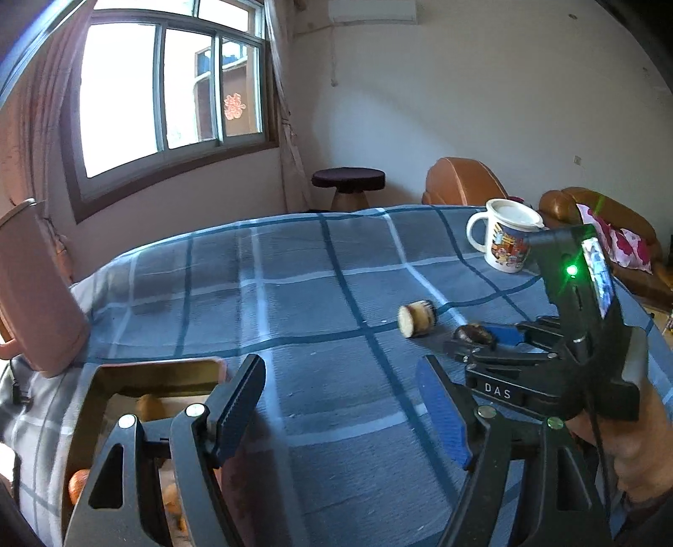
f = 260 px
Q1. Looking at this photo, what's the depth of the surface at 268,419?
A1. 18.0cm

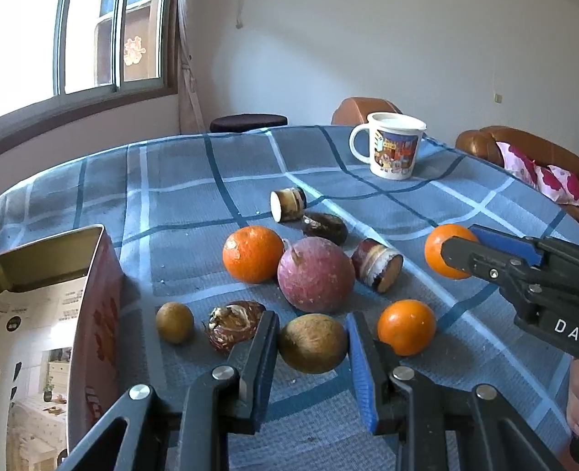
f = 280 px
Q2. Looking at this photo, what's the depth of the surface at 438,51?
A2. 188.0cm

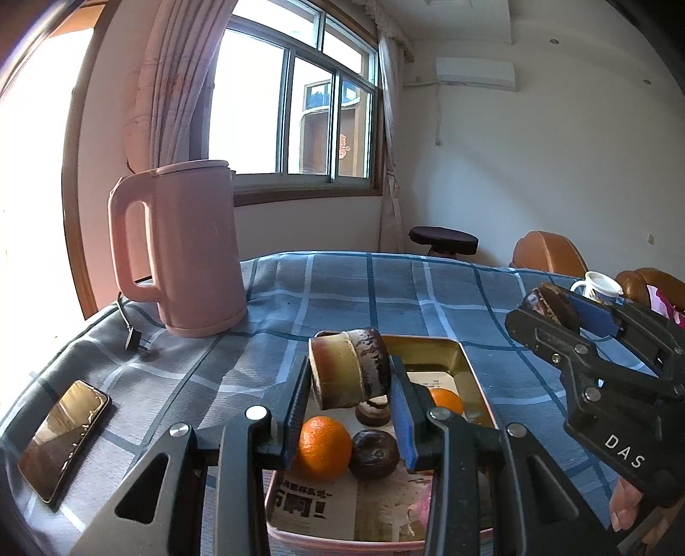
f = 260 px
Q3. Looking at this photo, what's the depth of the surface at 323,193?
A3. 165.6cm

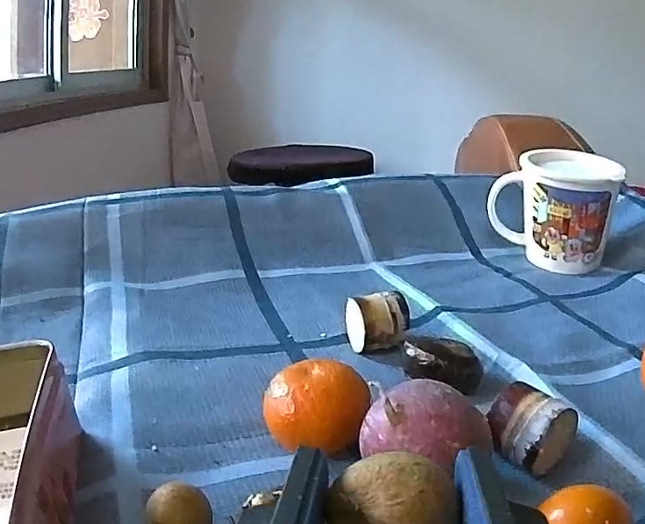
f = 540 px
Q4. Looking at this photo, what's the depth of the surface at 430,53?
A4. 239.8cm

